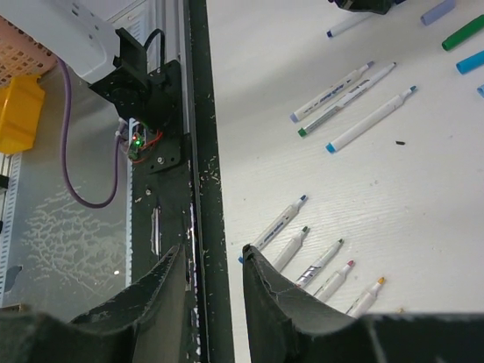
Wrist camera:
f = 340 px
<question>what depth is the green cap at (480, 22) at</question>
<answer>0.347 metres.</answer>
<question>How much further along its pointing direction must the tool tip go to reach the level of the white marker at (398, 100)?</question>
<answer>0.244 metres.</answer>
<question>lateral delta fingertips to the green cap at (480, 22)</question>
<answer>Right 0.270 metres.</answer>
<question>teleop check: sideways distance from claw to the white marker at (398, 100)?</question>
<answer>Right 0.198 metres.</answer>
